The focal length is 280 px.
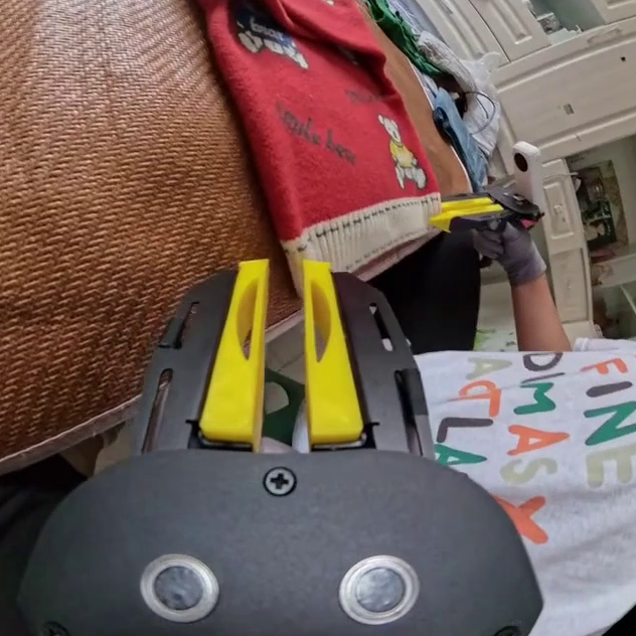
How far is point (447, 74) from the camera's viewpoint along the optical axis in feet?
3.090

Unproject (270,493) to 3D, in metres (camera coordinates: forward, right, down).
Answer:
(0.052, -0.009, 0.036)

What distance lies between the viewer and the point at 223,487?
0.169 feet

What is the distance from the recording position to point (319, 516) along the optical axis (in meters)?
0.050

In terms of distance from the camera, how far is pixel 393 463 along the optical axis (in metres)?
0.059

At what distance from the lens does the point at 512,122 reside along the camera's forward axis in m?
1.252

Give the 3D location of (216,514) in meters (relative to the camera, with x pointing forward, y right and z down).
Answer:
(0.048, -0.018, 0.040)

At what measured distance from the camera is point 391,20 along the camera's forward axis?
588mm

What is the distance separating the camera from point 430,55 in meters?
0.862

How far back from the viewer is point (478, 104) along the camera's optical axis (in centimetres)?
107.5

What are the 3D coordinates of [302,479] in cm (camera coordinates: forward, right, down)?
(5.5, -0.2, 3.4)

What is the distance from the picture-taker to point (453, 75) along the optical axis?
3.109ft
